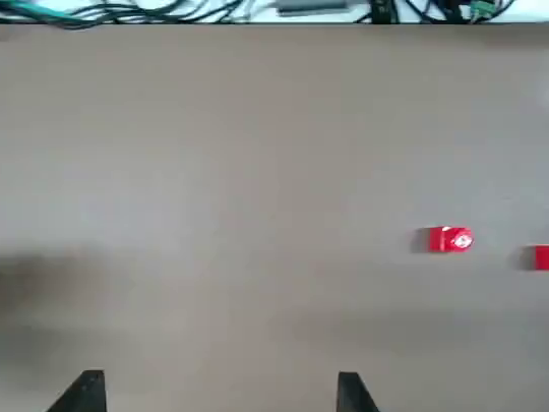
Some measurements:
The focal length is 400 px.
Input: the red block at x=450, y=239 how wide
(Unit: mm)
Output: ~32 millimetres
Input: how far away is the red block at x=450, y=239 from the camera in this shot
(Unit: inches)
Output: ~19.4 inches
